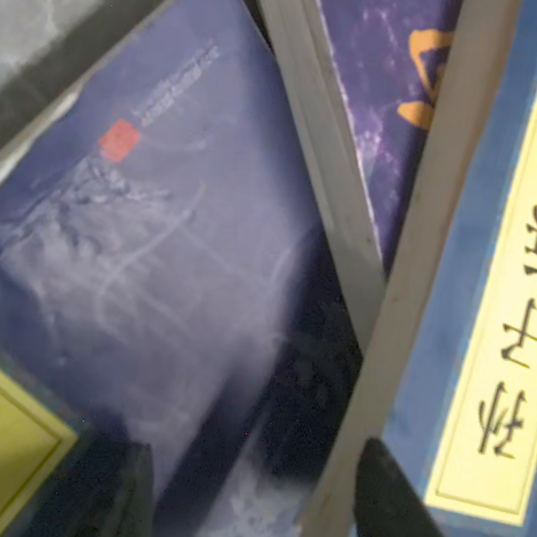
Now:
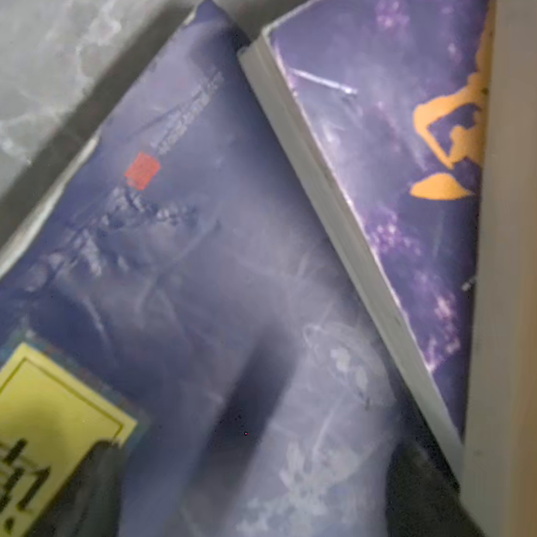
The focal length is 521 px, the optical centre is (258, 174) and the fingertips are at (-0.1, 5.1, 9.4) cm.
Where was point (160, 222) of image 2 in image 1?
[132, 203]
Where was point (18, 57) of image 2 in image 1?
out of view
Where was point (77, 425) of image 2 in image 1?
[7, 437]
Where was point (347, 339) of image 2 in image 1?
[312, 352]
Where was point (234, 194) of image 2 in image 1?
[215, 181]
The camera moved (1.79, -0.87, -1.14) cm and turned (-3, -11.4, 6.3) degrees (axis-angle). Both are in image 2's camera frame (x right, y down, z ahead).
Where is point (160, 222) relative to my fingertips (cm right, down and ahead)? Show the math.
In image 1: (132, 203)
Lens distortion: small
Corrected for the turn = (132, 203) rotated by (3, 11.4, -6.3) degrees = (240, 183)
Parallax in x = 240 − 160 = 80 px
Pixels from centre = 240 − 258 = -18 px
Depth = (focal length × move right − pixels from centre × move ahead) / parallax = (521 × 1.79 − (-18) × (-1.14)) / 80 = (932.59 − 20.52) / 80 = 912.07 / 80 = 11.4 cm
Right of the camera = (x − centre x) × depth / focal length = (160 − 258) × 11.4 / 521 = -2.1 cm
Down from the camera = (y − centre y) × depth / focal length = (222 − 174) × 11.4 / 521 = 1.1 cm
From the fingertips = (right, down, depth) − fingertips = (-2.1, 1.1, 11.4) − (-0.1, 5.1, 9.4) = (-2.0, -4.0, 2.0) cm
Between the fingers? no
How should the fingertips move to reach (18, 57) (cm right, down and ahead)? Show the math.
In image 1: out of view, so can't triangulate
Depth ≈ 11.9 cm
Right of the camera ≈ -5.5 cm
Down from the camera ≈ -2.5 cm
From the fingertips = (right, down, depth) − fingertips = (-5.5, -2.5, 11.9) − (-0.1, 5.1, 9.4) = (-5.4, -7.6, 2.5) cm
Between the fingers? no
